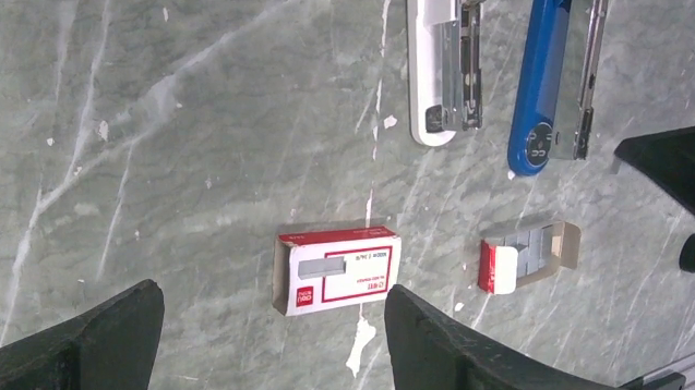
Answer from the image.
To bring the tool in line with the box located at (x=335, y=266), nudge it right.
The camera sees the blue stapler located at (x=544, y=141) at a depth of 30 cm.
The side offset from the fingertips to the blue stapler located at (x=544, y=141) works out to 17 cm right.
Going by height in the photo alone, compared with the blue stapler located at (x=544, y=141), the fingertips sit lower.
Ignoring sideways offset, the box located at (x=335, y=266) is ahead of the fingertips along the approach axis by 6 cm.
